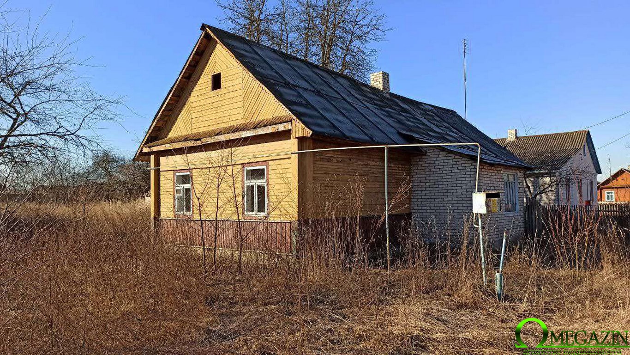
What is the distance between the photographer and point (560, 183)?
77.0ft

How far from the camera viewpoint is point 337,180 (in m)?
10.6

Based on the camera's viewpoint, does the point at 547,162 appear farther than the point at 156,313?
Yes

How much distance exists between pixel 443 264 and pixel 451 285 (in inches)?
19.7

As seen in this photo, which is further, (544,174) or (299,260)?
(544,174)

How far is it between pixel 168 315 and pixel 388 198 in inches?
312

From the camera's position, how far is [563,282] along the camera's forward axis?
6758mm

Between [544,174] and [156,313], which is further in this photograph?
[544,174]

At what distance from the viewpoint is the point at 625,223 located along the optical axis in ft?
49.5

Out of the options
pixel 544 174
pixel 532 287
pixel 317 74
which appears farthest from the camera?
pixel 544 174

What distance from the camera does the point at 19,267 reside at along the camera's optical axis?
15.2ft

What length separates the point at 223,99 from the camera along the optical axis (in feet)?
39.5

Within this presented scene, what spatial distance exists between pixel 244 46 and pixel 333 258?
7.99 metres

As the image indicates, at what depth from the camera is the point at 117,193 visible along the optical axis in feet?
88.4

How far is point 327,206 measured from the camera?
8.61m

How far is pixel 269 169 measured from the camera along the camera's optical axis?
34.9ft

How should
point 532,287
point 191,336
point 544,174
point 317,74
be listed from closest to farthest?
1. point 191,336
2. point 532,287
3. point 317,74
4. point 544,174

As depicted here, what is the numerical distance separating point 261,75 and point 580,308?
8.38 meters

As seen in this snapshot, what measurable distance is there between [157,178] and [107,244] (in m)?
6.70

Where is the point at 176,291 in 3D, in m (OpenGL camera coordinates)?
(-1.89, -1.55, -6.05)

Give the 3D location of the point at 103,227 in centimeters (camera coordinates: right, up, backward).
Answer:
(-402, -95, -844)

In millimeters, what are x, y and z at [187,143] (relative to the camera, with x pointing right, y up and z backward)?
(-3476, 935, -12062)

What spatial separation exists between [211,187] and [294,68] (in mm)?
4641
